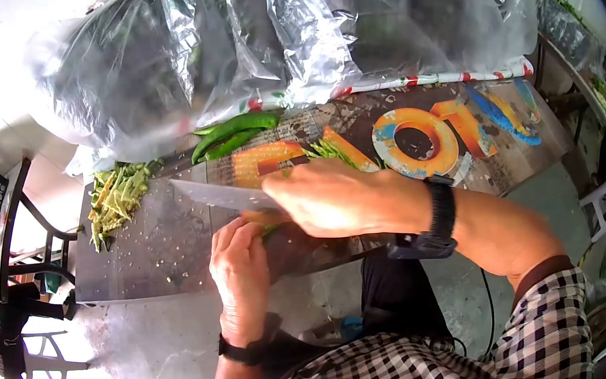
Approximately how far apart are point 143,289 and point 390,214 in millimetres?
353

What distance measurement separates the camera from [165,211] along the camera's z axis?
0.350 metres

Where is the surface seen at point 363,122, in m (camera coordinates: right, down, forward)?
(0.102, -0.111, 0.391)

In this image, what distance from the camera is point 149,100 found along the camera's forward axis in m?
0.385

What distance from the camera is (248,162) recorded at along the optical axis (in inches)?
14.82

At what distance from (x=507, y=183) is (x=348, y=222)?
1.121ft

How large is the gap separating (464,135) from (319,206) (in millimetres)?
335

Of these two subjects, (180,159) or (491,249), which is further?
(180,159)

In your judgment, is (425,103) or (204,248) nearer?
(204,248)

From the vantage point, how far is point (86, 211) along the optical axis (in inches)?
15.02

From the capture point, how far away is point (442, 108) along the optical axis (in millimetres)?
393

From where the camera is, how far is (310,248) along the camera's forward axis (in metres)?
0.303

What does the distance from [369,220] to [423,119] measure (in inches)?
11.68

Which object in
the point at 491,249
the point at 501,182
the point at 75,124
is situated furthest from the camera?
the point at 501,182

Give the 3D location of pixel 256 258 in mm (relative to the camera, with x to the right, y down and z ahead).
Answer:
(-54, 81, 280)

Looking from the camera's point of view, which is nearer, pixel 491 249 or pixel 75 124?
pixel 491 249

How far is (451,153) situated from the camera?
347 mm

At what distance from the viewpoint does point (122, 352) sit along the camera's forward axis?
0.827 m

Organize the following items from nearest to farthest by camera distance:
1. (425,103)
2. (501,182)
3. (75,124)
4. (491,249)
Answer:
(491,249)
(75,124)
(501,182)
(425,103)

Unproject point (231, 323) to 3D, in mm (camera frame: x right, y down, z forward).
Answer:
(-78, 155, 244)

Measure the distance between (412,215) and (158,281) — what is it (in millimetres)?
339

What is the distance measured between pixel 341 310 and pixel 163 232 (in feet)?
2.655

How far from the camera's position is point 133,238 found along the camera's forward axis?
0.333 m
